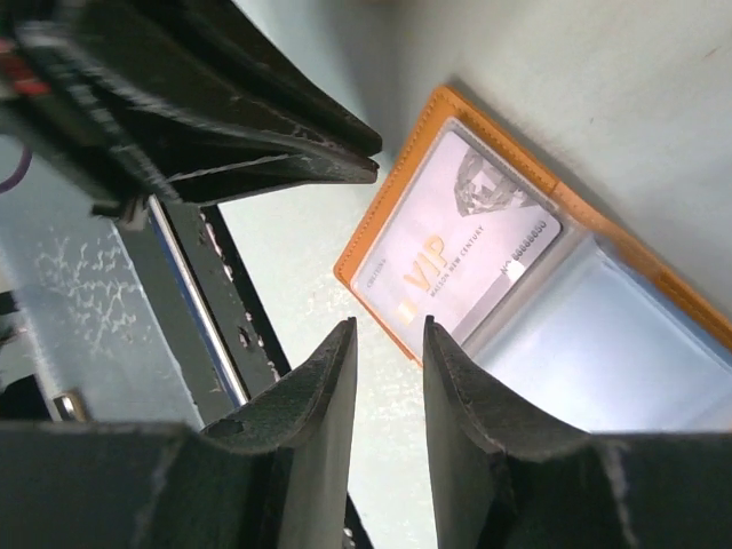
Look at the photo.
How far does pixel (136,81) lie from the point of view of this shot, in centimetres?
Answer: Around 13.0 cm.
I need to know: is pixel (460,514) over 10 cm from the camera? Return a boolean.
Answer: False
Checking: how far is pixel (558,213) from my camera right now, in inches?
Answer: Around 6.3 in.
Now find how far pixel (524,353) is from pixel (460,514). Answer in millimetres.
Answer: Around 114 mm.
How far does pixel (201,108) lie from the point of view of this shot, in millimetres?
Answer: Around 148 mm.
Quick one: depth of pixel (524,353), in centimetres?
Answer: Around 17.6 cm.
